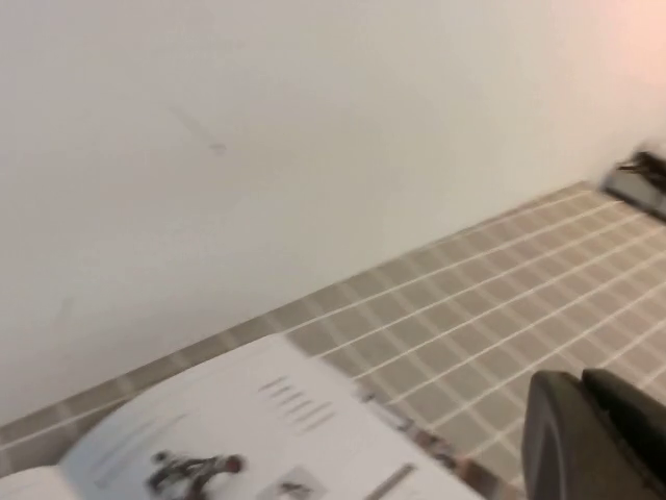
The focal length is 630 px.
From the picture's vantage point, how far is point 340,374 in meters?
0.61

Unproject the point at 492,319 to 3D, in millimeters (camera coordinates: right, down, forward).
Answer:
(183, 69, 705)

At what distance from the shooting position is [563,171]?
88.9 cm

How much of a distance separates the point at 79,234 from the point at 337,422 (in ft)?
0.88

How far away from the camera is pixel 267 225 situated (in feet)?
1.85

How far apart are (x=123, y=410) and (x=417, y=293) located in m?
0.35

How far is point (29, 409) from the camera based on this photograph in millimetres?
515

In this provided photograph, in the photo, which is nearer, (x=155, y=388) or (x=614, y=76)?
(x=155, y=388)

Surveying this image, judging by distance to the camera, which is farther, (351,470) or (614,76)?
(614,76)

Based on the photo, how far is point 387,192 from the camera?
65.5 cm

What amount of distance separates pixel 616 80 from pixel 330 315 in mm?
495

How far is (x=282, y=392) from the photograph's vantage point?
1.896 ft

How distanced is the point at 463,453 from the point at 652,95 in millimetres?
654

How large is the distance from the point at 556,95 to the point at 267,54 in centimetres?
43.9

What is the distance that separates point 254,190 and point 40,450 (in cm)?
26.6

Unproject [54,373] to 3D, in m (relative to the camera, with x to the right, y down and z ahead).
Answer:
(-0.220, 0.092, 0.506)

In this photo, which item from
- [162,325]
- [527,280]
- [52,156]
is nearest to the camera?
[52,156]

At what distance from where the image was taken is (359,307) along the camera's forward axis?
2.289 feet

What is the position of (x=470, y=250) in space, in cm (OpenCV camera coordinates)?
(18.2, -1.0, 81.2)

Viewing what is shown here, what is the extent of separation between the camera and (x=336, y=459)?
0.52 m

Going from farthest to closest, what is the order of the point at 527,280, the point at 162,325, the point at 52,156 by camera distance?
the point at 527,280 → the point at 162,325 → the point at 52,156

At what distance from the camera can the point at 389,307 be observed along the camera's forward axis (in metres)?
0.70

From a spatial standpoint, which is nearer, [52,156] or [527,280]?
[52,156]
